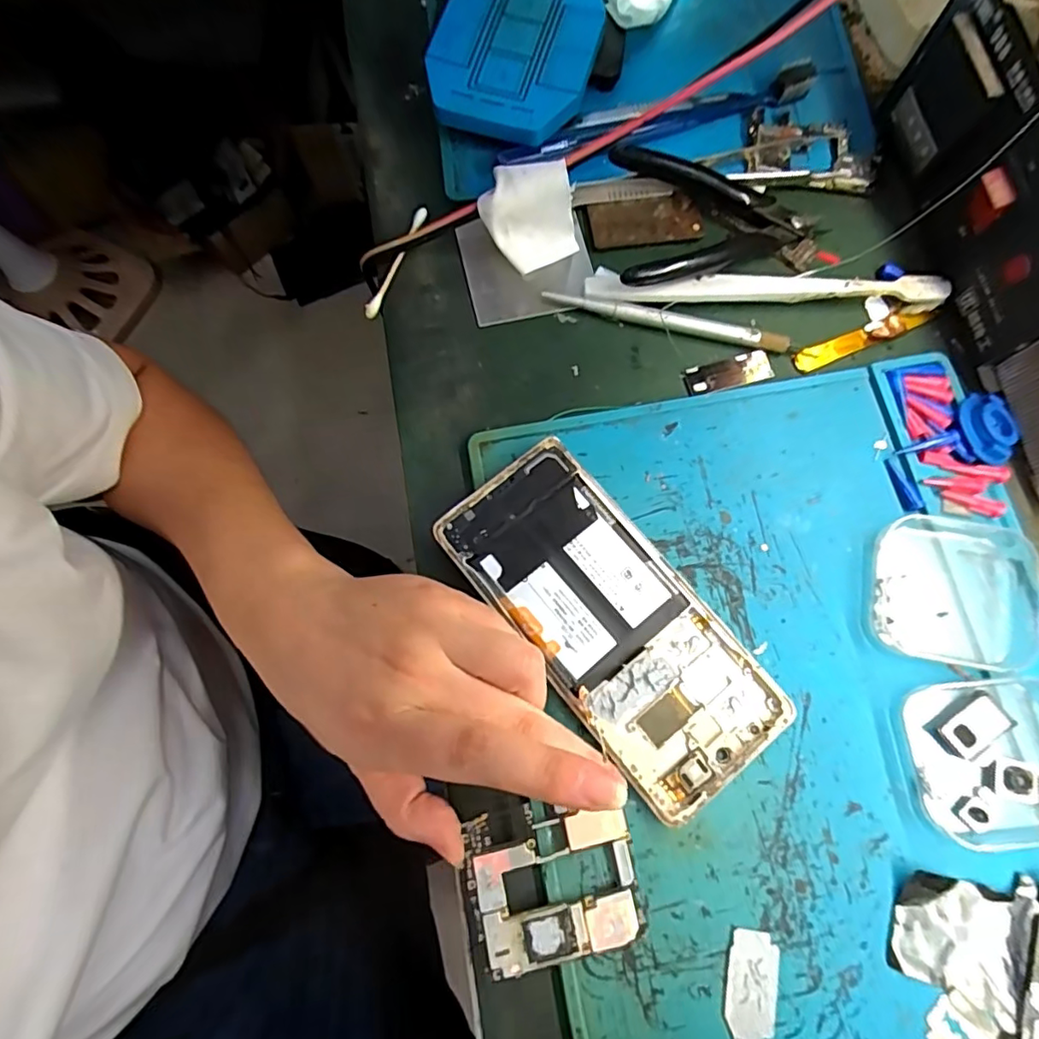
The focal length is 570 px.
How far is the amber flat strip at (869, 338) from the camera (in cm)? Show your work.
Opposite edges: (793, 366), (927, 311)
Physical size across the view ≈ 7.6 cm
Size in pixels = √((927 - 793)² + (366 - 311)²) = 145 px
Depth = focal length × physical size / size in pixels = 570 × 7.6 / 145 = 29.9 cm
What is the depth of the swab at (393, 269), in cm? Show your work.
Opposite edges: (424, 206), (367, 319)
Physical size across the view ≈ 6.8 cm
Size in pixels = √((424 - 367)² + (319 - 206)²) = 127 px
Depth = focal length × physical size / size in pixels = 570 × 6.8 / 127 = 30.5 cm
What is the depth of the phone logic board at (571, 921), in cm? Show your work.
Opposite edges: (463, 889), (635, 889)
Physical size across the view ≈ 6.9 cm
Size in pixels = 635 - 463 = 172 px
Depth = focal length × physical size / size in pixels = 570 × 6.9 / 172 = 22.9 cm
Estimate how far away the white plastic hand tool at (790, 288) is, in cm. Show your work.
Opposite edges: (585, 285), (951, 292)
Physical size across the view ≈ 19.1 cm
Size in pixels = √((951 - 585)² + (292 - 285)²) = 366 px
Depth = focal length × physical size / size in pixels = 570 × 19.1 / 366 = 29.7 cm
